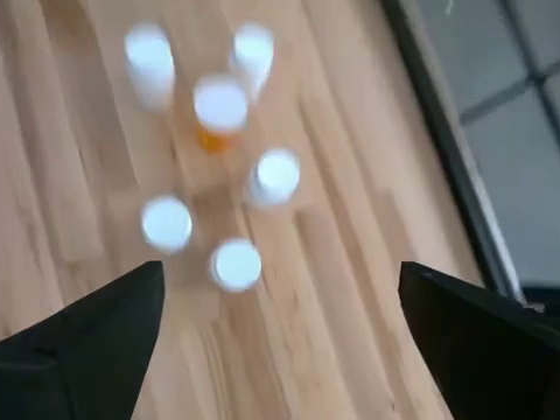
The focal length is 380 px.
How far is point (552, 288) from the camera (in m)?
0.408
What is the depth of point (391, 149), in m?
0.412
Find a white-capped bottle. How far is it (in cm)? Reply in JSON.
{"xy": [149, 64], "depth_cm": 30.2}
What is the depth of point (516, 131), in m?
1.435
